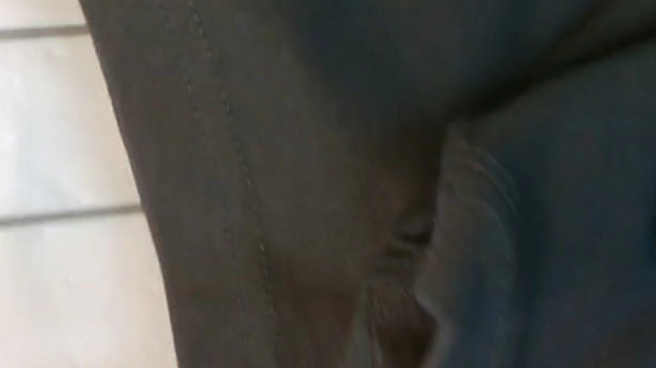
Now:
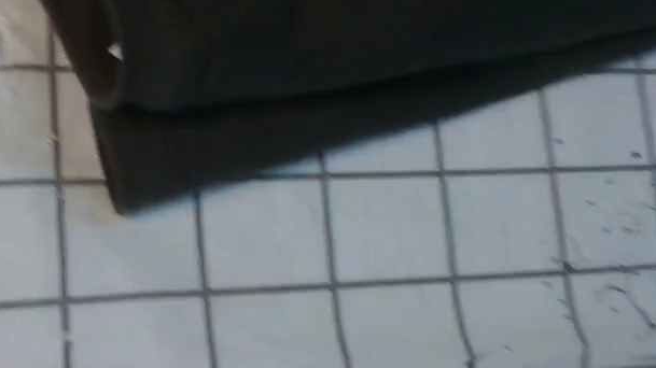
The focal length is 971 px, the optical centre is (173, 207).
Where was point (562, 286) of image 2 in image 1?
out of view
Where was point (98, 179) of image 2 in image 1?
out of view
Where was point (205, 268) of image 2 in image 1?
out of view
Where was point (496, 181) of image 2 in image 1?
out of view
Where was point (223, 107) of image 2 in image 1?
out of view
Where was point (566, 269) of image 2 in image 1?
out of view
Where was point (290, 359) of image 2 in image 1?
out of view
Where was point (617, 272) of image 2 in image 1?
out of view
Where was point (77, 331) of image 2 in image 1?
out of view
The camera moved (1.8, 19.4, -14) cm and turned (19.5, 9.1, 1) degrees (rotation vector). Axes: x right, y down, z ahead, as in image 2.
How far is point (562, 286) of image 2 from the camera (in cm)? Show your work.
Match in image 1: out of view, so can't triangulate
Depth ~ 36.4 cm
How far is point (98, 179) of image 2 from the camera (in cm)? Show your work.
Match in image 1: out of view, so can't triangulate
Depth ~ 32.0 cm
